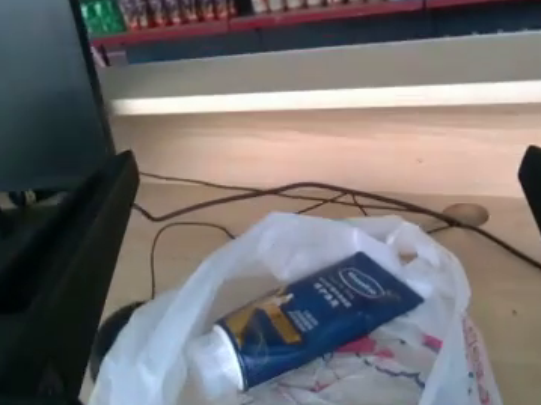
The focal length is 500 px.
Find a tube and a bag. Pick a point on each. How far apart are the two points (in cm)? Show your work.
Tube: pixel (314, 313), depth ≈ 41.8 cm
Bag: pixel (347, 393), depth ≈ 38.2 cm
Gap across the image ≈ 5.7 cm
Depth gap = 41.8 - 38.2 = 3.6 cm
Total distance = sqrt(gap across the image^2 + depth gap^2) = sqrt(5.7^2 + 3.6^2) = 6.7 cm
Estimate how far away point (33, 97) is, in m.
0.54
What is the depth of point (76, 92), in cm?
52.6
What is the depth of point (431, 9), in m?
1.80
